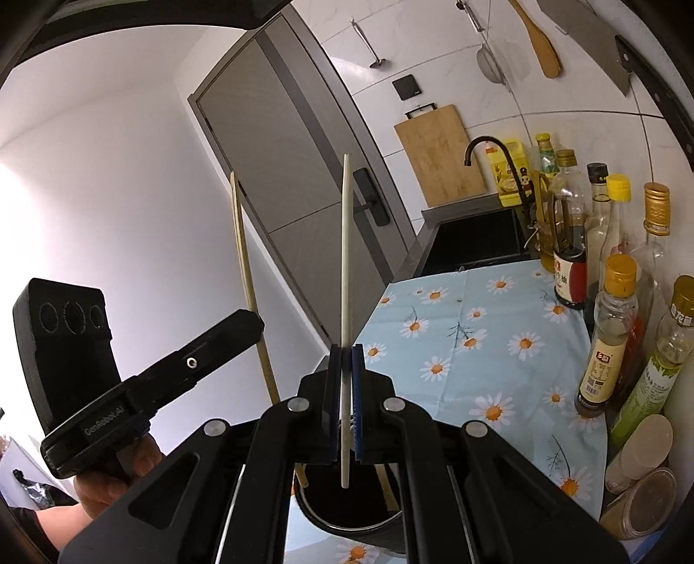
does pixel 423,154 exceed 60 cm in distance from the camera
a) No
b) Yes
b)
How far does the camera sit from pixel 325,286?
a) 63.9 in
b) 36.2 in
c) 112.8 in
a)
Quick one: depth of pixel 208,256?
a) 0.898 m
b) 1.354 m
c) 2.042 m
b)
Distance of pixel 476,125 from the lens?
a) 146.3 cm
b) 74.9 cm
b)
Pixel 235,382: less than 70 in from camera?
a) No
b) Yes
b)
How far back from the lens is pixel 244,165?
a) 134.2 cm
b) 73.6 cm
a)
